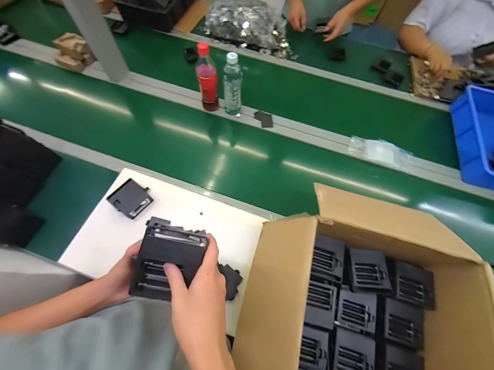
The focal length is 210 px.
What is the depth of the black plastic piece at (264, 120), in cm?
80.7
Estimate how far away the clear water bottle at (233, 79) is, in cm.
72.1
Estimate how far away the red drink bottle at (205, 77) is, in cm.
70.9
